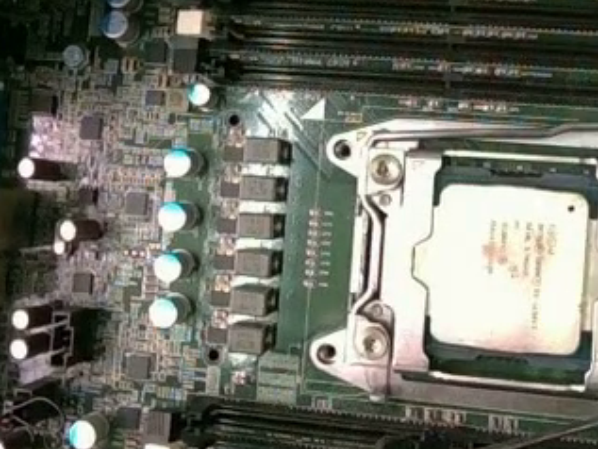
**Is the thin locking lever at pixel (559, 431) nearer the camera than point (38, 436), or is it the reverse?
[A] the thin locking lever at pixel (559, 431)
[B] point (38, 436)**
A

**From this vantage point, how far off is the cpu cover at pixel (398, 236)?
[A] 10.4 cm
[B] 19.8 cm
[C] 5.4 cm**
B

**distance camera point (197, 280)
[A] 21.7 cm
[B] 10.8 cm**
A

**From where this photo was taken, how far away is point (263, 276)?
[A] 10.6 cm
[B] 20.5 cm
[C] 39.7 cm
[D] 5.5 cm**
B

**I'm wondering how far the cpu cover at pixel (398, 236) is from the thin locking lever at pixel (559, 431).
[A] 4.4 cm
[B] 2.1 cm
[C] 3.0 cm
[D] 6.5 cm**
D

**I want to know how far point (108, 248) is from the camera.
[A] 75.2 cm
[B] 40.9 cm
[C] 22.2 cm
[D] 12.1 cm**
C

